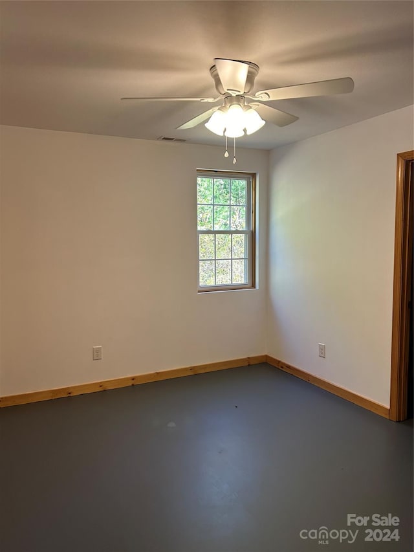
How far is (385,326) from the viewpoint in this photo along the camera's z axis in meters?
3.13

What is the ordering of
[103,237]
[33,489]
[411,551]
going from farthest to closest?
[103,237]
[33,489]
[411,551]

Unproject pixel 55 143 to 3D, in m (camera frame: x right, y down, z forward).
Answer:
(-1.33, -1.17, 3.42)

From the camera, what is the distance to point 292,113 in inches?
115

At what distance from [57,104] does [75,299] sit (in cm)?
168

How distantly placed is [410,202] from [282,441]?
2013 mm

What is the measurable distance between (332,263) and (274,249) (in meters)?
0.90

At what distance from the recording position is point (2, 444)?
2.74 m

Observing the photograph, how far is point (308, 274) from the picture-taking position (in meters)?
3.91

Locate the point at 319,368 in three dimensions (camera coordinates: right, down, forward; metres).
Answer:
(1.10, 0.91, 3.81)

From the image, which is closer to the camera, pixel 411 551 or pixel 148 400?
pixel 411 551

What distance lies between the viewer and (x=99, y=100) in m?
2.63

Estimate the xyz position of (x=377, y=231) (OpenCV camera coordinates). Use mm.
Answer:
(1384, -362, 3158)

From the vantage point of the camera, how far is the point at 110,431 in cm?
294

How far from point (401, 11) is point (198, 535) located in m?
2.53

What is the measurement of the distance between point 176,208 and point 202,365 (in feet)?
5.57

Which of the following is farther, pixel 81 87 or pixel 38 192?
pixel 38 192

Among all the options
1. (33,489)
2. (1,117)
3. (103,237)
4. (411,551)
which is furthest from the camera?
(103,237)

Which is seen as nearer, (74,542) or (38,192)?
(74,542)

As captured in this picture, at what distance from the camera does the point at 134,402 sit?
345 cm

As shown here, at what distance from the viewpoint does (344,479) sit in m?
2.33

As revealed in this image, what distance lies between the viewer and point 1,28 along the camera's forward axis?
1.70 metres

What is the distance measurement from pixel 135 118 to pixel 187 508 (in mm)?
2680
